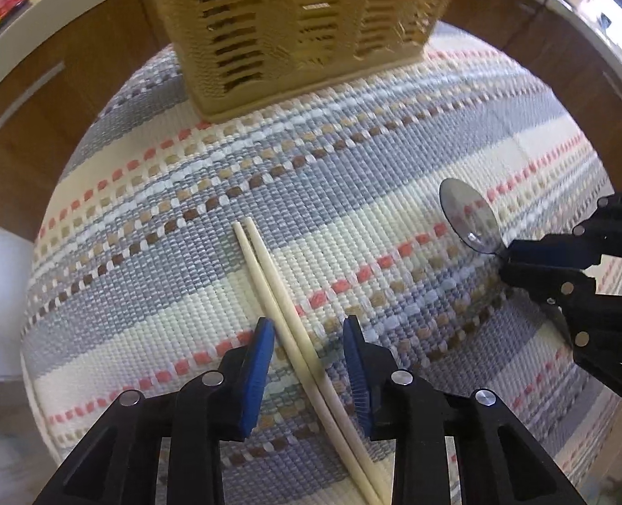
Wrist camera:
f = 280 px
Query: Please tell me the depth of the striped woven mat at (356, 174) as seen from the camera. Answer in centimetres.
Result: 15 cm.
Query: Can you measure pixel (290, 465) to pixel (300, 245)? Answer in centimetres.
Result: 11 cm.
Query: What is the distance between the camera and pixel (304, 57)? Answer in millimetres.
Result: 132 mm.
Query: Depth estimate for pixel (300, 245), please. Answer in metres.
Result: 0.14 m.
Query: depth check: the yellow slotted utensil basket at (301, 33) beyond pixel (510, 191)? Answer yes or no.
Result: No.
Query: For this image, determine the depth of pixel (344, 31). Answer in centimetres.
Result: 12 cm.
